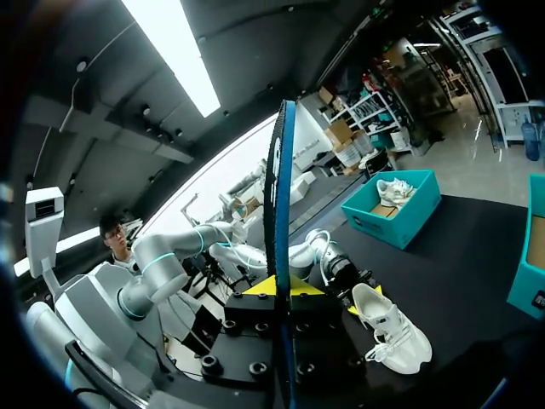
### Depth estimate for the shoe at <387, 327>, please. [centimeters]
roughly 26.2 cm

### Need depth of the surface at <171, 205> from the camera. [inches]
roughly 174.5 in

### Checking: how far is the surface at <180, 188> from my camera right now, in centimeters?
roughly 441.8 cm

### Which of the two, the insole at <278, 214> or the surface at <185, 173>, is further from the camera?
the surface at <185, 173>

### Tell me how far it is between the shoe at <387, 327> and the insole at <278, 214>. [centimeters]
roughly 36.4 cm

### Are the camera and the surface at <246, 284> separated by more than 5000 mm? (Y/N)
N

